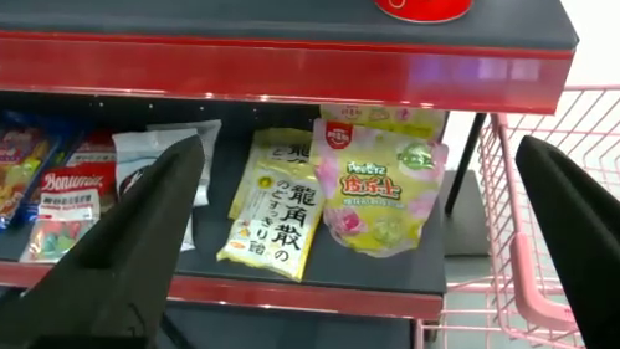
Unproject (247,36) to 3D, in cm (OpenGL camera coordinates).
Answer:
(-4.0, 8.7, -25.6)

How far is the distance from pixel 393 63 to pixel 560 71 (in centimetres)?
10.4

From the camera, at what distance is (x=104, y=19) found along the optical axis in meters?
0.27

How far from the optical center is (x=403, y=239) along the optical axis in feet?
1.86

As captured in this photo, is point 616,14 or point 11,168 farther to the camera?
point 616,14

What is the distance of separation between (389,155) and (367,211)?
0.09m

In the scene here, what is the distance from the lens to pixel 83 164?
691mm

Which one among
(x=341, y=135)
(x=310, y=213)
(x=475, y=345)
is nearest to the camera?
(x=341, y=135)

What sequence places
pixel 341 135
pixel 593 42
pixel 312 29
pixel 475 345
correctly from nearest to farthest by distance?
pixel 312 29, pixel 341 135, pixel 475 345, pixel 593 42

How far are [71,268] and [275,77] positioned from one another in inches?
8.03

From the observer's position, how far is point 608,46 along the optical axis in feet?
5.51

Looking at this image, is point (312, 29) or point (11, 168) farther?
point (11, 168)

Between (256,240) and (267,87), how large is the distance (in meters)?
0.37

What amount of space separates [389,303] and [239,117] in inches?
15.89

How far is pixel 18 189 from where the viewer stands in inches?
26.84

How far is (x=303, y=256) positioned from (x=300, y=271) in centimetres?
2.2

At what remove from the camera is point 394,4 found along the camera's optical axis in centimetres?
24.6

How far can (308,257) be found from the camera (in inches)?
23.80

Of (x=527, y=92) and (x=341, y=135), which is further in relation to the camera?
(x=341, y=135)

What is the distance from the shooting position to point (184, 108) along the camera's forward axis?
738 millimetres

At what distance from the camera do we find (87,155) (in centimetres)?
71.3

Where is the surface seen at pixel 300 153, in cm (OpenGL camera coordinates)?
(-1.9, 3.6, -69.9)

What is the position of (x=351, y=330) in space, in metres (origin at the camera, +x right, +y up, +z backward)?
(0.090, -0.352, -0.920)
